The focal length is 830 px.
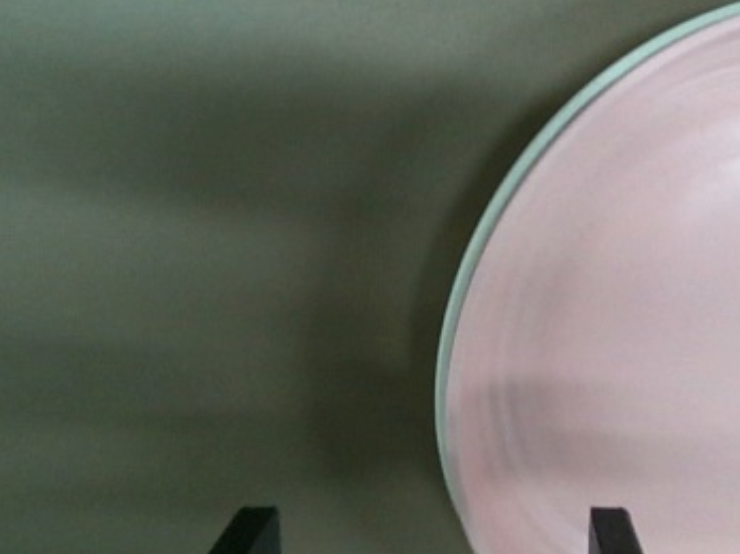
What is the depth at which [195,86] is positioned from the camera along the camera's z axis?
0.647 ft

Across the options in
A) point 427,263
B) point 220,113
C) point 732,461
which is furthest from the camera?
point 732,461

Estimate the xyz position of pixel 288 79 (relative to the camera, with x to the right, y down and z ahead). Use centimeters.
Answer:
(-1.9, -4.7, 19.9)

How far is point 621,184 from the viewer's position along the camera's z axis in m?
0.210

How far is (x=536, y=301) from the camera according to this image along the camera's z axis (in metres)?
0.217

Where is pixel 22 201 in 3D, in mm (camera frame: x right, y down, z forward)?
(-79, -18, 201)

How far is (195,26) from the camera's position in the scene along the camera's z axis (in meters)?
0.193

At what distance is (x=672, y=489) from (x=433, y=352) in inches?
3.43

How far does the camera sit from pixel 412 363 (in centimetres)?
22.9

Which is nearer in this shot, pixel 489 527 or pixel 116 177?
pixel 116 177

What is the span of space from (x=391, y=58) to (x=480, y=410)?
0.095 metres

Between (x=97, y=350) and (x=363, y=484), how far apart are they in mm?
81

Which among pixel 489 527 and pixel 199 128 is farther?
pixel 489 527

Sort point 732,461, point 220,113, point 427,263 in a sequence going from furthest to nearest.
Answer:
point 732,461
point 427,263
point 220,113

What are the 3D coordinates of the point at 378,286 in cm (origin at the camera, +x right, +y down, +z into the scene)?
(0.3, 0.2, 22.0)

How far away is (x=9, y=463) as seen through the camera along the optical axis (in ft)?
0.728

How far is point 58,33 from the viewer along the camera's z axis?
7.46 inches

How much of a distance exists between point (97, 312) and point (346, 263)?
6.1 centimetres

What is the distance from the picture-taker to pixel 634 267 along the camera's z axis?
0.720 ft

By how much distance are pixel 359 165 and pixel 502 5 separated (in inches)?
2.10

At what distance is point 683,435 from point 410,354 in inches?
3.41

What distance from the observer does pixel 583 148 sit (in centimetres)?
20.1

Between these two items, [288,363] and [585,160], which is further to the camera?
[288,363]
